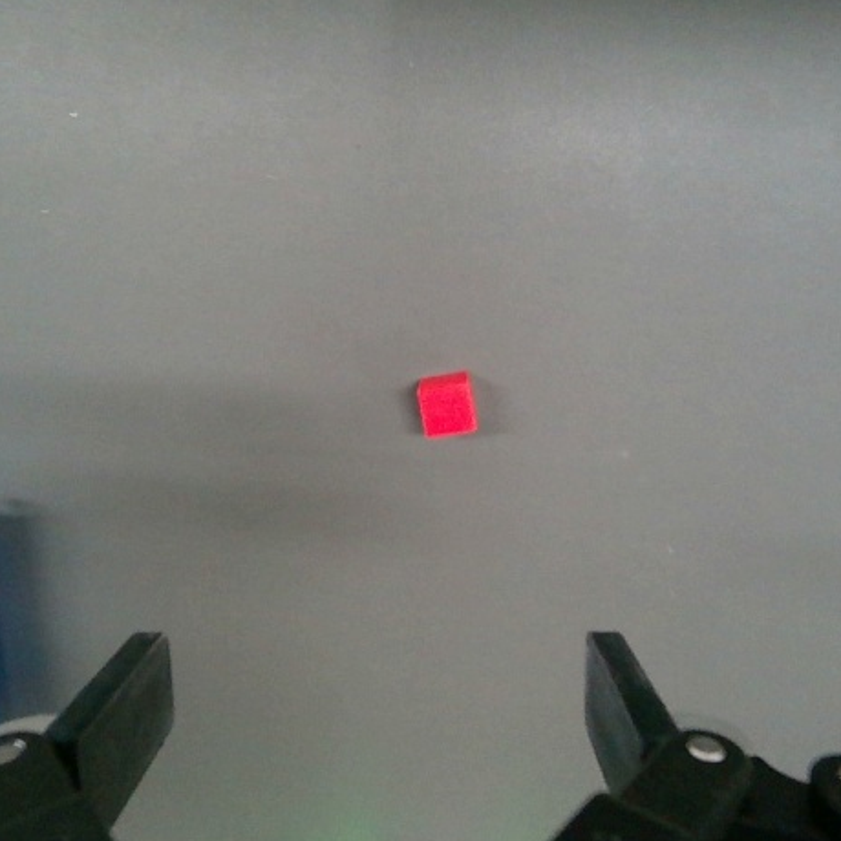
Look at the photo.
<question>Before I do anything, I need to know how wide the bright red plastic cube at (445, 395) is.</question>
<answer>3.7 centimeters.</answer>
